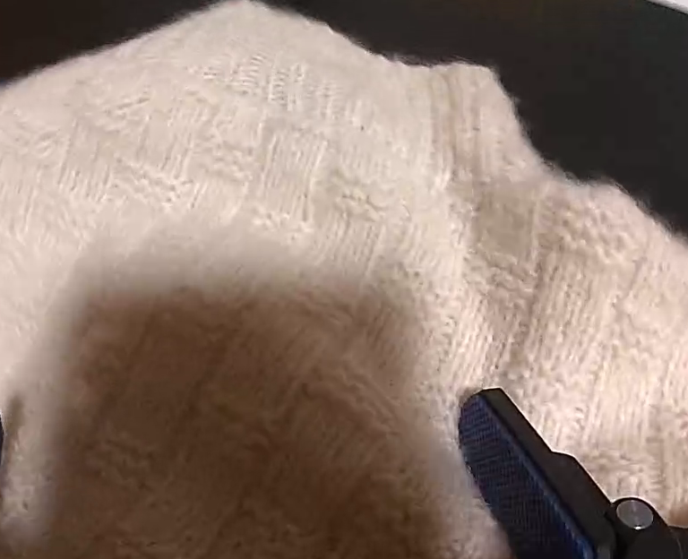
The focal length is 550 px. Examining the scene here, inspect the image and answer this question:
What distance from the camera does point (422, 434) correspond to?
0.122 meters

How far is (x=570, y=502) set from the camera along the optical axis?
83 mm

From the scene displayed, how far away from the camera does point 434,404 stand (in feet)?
0.414

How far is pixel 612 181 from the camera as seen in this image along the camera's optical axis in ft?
0.564

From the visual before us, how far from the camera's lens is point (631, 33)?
0.218 metres

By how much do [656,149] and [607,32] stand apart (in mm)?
76

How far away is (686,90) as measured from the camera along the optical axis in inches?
7.71

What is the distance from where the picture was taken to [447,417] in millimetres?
125

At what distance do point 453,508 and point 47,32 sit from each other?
0.995ft

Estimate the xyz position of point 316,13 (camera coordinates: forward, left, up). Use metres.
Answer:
(0.237, 0.009, 0.123)

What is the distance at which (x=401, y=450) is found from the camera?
11.9 cm

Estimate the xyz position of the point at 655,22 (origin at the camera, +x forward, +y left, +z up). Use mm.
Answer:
(223, -163, 120)

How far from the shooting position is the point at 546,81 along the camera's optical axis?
201 millimetres

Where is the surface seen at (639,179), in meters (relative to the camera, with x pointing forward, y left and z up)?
(0.172, -0.105, 0.032)
